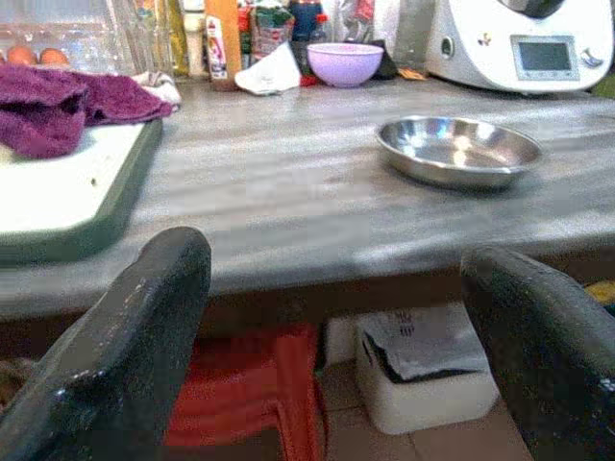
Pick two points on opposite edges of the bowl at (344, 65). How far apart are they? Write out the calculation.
Real size ≈ 12.1 cm
Endpoints: (310, 65), (379, 65)
Apparent size = 379 - 310 = 69 px
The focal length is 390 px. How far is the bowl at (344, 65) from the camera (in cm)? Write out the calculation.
Distance = focal length × real size / apparent size = 390 × 12.1 / 69 = 68.4 cm
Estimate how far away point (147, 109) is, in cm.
43.3
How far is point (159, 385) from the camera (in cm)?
7.0
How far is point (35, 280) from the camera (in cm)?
22.8
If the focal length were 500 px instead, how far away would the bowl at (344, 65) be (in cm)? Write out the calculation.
Distance = focal length × real size / apparent size = 500 × 12.1 / 69 = 87.7 cm
